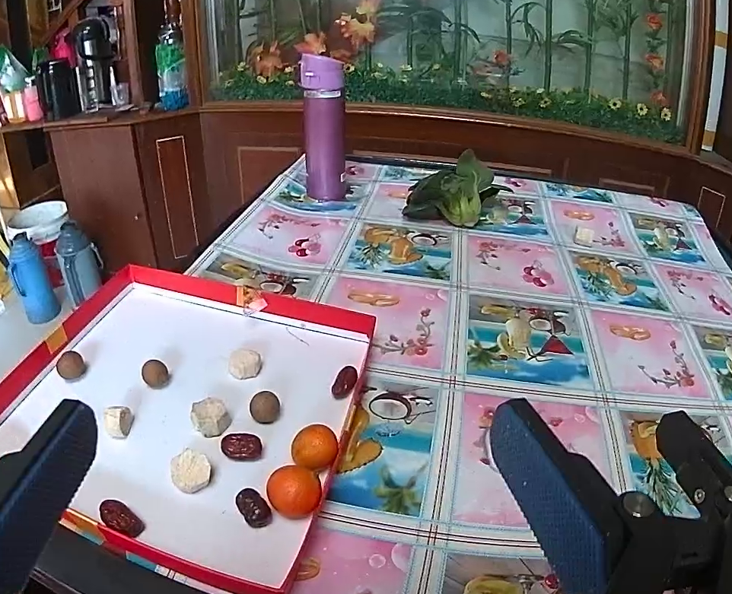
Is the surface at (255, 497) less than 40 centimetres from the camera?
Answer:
Yes
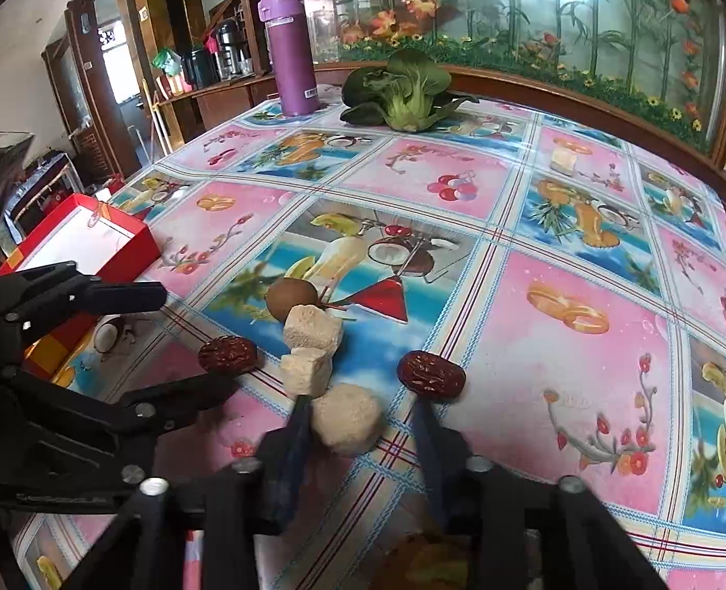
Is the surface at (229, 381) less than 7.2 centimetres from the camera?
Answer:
No
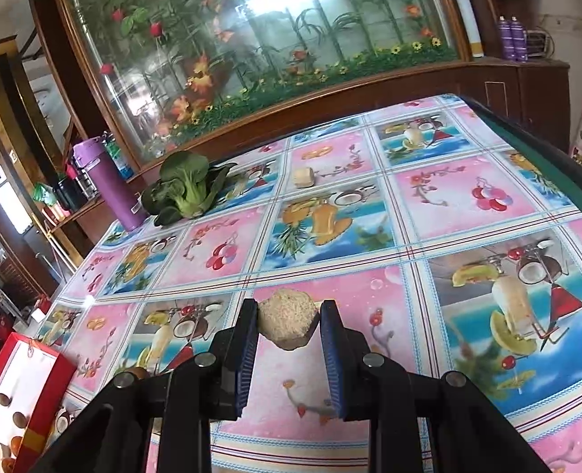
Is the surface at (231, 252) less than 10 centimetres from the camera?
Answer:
No
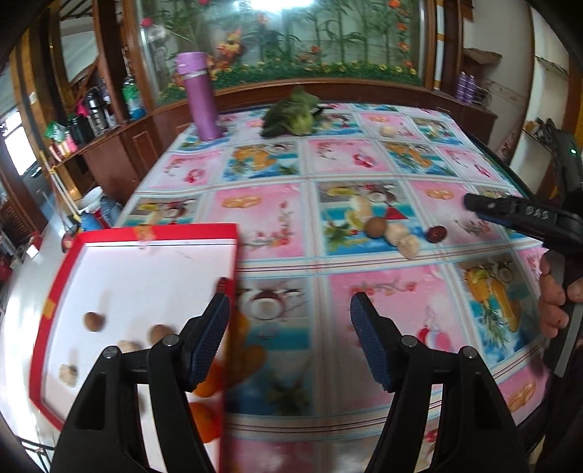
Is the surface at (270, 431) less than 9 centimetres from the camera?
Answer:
No
